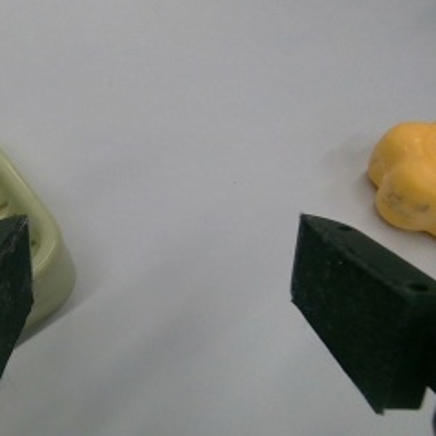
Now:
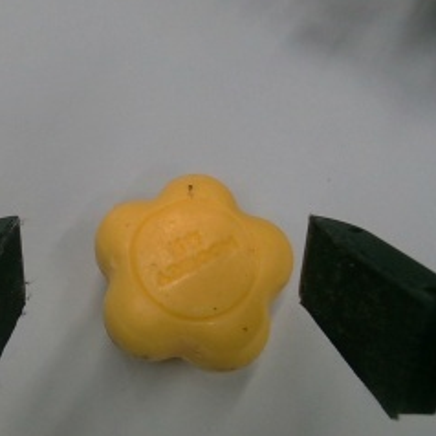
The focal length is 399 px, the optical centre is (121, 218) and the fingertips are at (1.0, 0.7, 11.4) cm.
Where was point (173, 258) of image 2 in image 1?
out of view
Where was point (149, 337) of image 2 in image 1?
out of view
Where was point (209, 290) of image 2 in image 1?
out of view
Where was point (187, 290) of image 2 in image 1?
out of view
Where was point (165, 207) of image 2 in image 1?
out of view
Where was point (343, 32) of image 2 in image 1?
out of view
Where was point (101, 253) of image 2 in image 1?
[392, 145]
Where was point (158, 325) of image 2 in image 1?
out of view
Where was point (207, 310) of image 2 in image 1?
out of view
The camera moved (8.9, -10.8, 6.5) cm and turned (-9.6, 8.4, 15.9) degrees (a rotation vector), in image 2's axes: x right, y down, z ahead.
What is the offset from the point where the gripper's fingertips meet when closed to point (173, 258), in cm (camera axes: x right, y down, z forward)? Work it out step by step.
Match in image 1: out of view, so can't triangulate
Depth by eye ≈ 11.9 cm
Right of the camera = (x − centre x) × depth ÷ focal length = (173 − 121) × 11.9 ÷ 399 = 1.6 cm
Down from the camera = (y − centre y) × depth ÷ focal length = (258 − 218) × 11.9 ÷ 399 = 1.2 cm
Offset = (right, down, depth) − fingertips = (1.6, 1.2, 11.9) − (1.0, 0.7, 11.4) = (0.6, 0.5, 0.5) cm
Would the fingertips close on that exact spot? yes
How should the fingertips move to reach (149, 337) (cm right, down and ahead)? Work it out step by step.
Match in image 1: out of view, so can't triangulate
Depth by eye ≈ 11.4 cm
Right of the camera = (x − centre x) × depth ÷ focal length = (149 − 121) × 11.4 ÷ 399 = 0.8 cm
Down from the camera = (y − centre y) × depth ÷ focal length = (337 − 218) × 11.4 ÷ 399 = 3.4 cm
Offset = (right, down, depth) − fingertips = (0.8, 3.4, 11.4) − (1.0, 0.7, 11.4) = (-0.2, 2.7, 0.0) cm
Would the fingertips close on that exact spot? no
